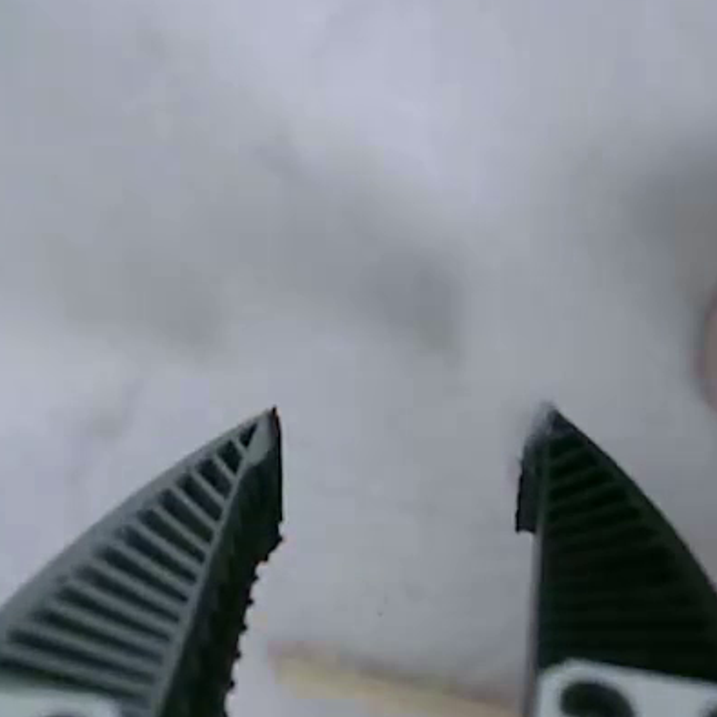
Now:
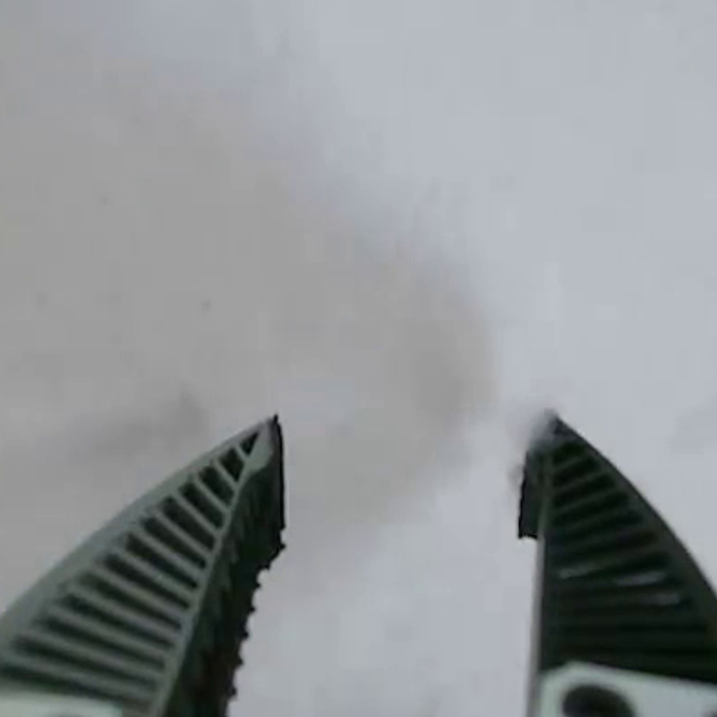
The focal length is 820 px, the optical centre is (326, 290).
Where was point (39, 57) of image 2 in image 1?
out of view
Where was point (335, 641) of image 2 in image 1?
[40, 356]
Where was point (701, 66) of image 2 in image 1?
out of view
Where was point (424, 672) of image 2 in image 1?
[135, 368]
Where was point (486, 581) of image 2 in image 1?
[172, 272]
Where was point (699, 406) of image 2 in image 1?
[349, 49]
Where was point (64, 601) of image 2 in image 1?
on the gripper
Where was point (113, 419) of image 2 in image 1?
out of view
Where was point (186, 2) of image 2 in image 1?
out of view
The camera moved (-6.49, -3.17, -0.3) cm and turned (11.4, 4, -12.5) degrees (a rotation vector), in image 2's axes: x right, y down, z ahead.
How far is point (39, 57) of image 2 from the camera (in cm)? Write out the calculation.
Match in image 1: out of view, so can't triangulate
Depth: about 13.1 cm
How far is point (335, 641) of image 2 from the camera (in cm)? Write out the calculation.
Match in image 1: (40, 356)
Lens distortion: small
Corrected for the turn = (40, 356) rotated by (-11.4, -4, 12.5) degrees = (-62, 453)
Disparity in x = -62 - 335 = -397 px
Pixels from centre = -62 - 326 = -388 px
Depth = (focal length * move right - pixels from centre * move ahead) / disparity = (820 * (-6.49) - (-388) * (-0.3)) / (-397) = (-5321.8 - 116.4) / (-397) = -5438.2 / (-397) = 13.7 cm
